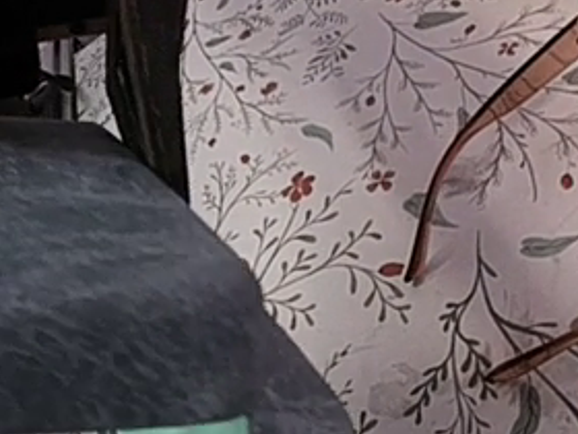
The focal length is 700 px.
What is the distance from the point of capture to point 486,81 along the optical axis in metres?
0.344

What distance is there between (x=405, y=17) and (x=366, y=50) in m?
0.034

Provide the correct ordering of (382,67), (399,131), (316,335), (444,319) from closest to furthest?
(444,319), (316,335), (399,131), (382,67)

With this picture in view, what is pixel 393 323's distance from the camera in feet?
0.915

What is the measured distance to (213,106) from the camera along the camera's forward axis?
449 mm

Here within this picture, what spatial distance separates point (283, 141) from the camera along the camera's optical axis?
391mm

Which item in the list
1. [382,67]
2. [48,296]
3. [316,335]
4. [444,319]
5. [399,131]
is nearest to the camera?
[48,296]

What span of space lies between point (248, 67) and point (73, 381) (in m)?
0.408

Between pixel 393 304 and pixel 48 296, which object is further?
pixel 393 304

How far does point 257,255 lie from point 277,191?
0.135 ft

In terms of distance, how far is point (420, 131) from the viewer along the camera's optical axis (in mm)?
344

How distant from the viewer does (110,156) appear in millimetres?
138

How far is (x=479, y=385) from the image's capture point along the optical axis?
0.801ft

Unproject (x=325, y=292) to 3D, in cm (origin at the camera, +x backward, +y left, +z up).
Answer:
(-30.7, -1.6, -3.3)

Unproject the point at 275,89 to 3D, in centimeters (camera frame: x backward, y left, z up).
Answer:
(-42.8, 0.8, 7.8)

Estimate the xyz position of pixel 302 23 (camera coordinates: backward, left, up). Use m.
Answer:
(-0.466, -0.010, 0.131)

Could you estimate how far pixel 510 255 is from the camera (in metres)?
0.274

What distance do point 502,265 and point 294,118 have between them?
0.169 m

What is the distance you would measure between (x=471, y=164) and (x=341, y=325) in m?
0.096

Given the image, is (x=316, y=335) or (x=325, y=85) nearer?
(x=316, y=335)

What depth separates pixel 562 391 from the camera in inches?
8.94
